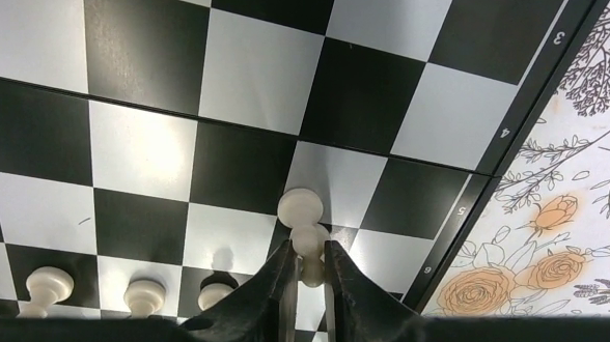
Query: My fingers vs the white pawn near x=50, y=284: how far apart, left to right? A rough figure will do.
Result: 10 centimetres left
